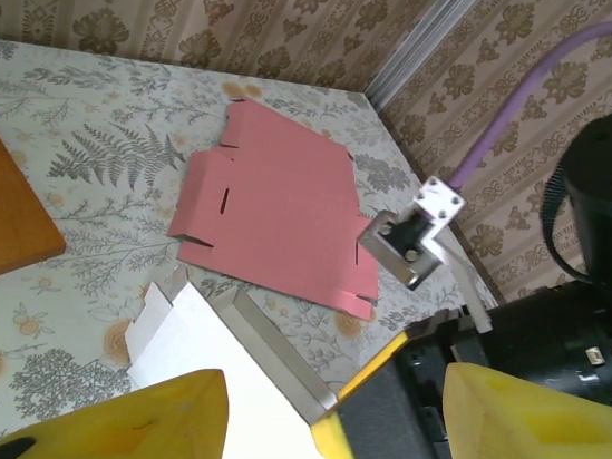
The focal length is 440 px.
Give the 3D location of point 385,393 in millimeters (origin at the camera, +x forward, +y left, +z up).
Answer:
(188, -35, -72)

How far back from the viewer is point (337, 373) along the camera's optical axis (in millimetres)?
500

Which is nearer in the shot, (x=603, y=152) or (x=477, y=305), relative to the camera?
(x=603, y=152)

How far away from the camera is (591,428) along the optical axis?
0.209 feet

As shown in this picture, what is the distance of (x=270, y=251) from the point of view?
52.6 cm

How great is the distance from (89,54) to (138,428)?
2.056ft

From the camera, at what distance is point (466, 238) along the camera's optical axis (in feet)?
2.79

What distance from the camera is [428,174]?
2.954 ft

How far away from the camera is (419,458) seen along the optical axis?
7.16 inches

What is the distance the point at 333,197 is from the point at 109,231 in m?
0.30

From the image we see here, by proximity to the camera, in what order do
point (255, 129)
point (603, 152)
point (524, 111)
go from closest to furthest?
point (603, 152)
point (255, 129)
point (524, 111)

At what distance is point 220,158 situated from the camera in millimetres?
549

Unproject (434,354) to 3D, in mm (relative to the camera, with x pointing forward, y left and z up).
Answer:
(186, -56, -54)

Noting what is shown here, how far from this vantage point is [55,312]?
0.39 m

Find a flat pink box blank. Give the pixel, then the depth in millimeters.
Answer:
[281,212], 564 millimeters

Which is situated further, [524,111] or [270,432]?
[524,111]

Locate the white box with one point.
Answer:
(260,411)

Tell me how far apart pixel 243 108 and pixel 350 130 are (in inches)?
9.43

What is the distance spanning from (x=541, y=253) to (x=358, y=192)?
34.3 centimetres
